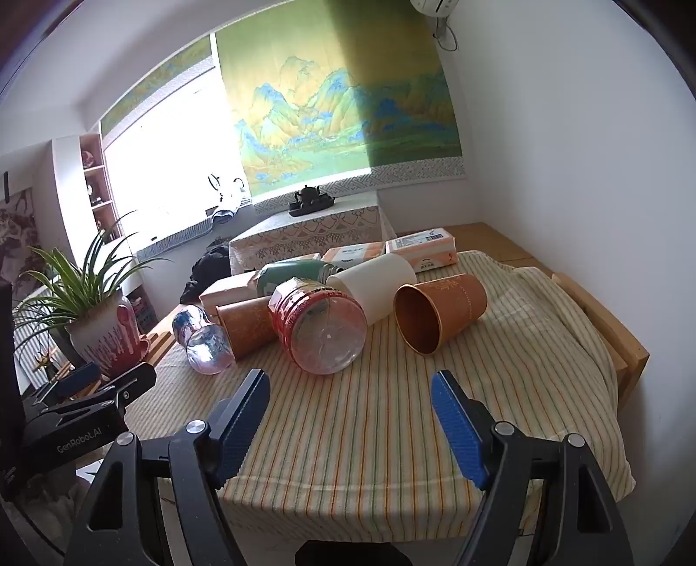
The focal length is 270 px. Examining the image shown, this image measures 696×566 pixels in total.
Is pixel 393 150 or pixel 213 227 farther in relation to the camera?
pixel 213 227

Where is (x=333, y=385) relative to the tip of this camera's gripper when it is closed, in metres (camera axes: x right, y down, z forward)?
(-0.016, 0.046, 0.126)

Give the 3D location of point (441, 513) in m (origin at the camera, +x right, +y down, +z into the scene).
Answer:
(0.060, 0.138, 0.126)

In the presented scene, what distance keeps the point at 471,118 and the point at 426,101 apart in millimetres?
305

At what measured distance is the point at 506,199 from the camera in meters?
1.211

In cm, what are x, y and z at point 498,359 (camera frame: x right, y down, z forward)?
(14.3, 5.6, 22.4)

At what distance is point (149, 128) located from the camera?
1665 mm

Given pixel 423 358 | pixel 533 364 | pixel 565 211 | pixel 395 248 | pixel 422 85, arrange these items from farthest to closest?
1. pixel 422 85
2. pixel 565 211
3. pixel 395 248
4. pixel 423 358
5. pixel 533 364

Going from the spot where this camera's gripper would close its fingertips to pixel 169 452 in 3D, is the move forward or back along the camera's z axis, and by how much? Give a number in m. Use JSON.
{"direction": "back", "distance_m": 0.075}

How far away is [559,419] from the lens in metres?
0.142

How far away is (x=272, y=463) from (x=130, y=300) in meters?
2.779

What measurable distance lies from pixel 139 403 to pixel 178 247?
82.64 inches

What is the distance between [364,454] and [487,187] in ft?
5.662

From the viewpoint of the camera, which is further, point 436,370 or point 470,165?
point 470,165

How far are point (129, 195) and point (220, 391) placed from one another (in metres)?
3.097

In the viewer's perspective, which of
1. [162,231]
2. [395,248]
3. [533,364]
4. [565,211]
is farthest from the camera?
[162,231]

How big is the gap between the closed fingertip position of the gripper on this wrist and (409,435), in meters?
0.100

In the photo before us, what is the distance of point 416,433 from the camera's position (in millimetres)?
187

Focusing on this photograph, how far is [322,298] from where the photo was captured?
23.9 cm

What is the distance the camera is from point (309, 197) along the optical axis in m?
1.291

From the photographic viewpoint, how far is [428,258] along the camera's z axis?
41.2cm

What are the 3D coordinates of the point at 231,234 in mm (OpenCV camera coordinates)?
(-887, -506, 1837)

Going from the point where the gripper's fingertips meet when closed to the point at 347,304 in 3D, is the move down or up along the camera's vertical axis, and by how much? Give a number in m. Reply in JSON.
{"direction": "up", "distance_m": 0.034}

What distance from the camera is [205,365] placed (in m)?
0.293

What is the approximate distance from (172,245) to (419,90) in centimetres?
223.4

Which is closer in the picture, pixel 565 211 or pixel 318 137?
pixel 565 211

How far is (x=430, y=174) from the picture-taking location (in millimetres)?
1552
